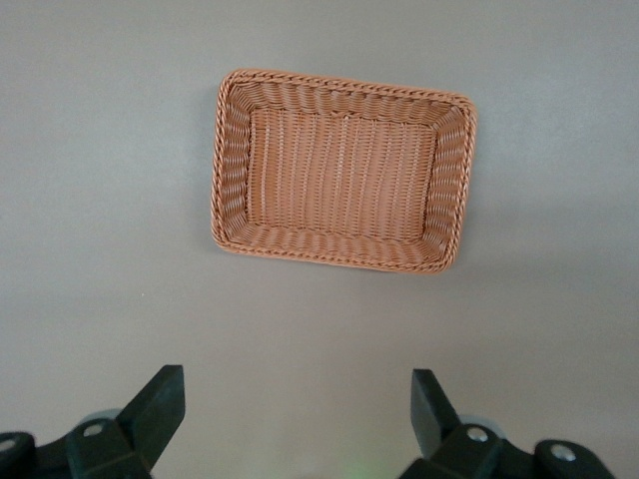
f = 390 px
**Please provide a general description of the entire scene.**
An empty, woven container with a braided rim rests on a plain, pale grey surface. Two dark gripper fingers with metallic fasteners extend into view from the lower corners. The remainder of the surface is clear of objects.

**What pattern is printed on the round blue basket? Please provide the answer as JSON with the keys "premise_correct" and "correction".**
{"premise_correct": false, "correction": "The basket is not round and blue; it is rectangular and orange-brown, with a woven texture and no printed pattern."}

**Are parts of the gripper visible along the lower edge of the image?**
Yes, on both sides.

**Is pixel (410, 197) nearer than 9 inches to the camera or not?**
no

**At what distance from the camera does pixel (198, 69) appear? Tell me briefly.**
About 19.7 inches.

